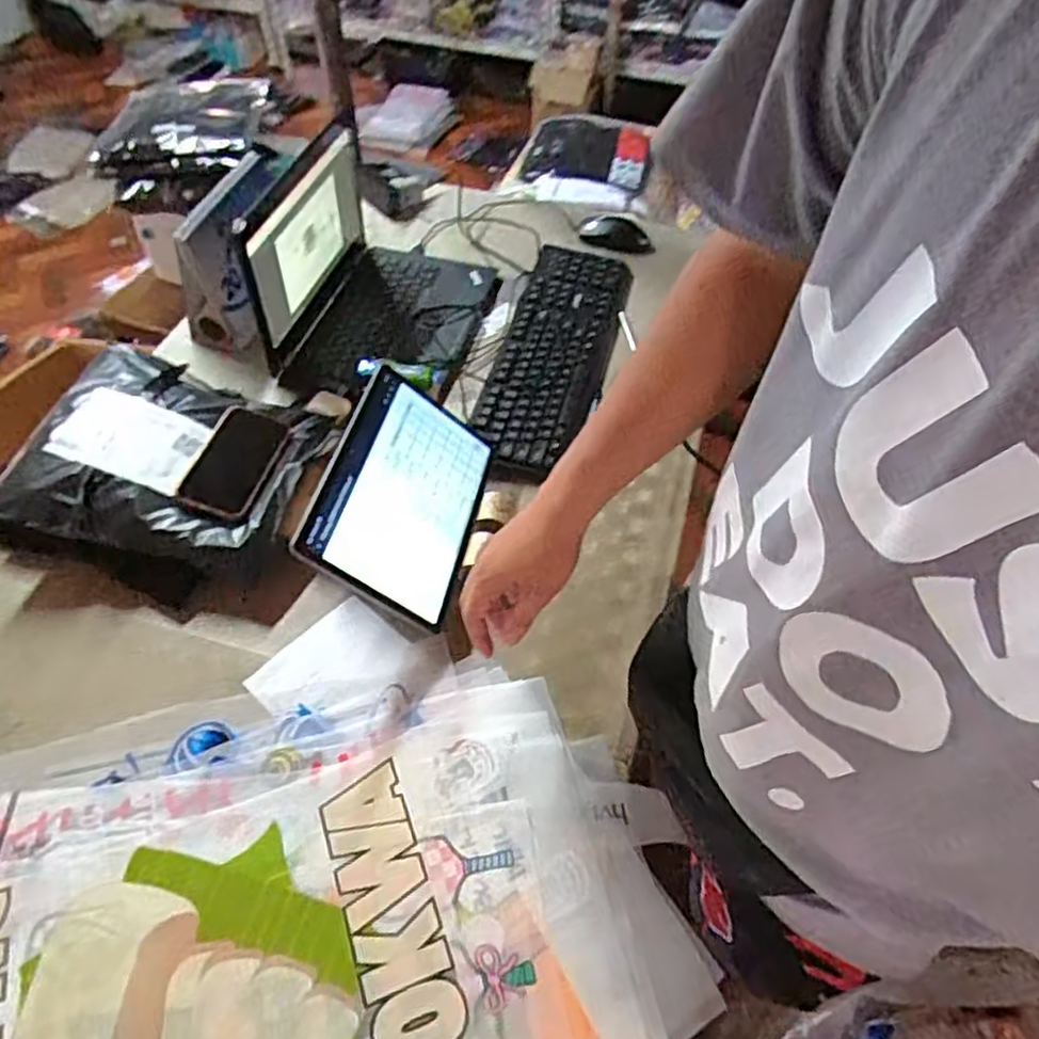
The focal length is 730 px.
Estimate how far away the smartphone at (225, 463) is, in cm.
80.2
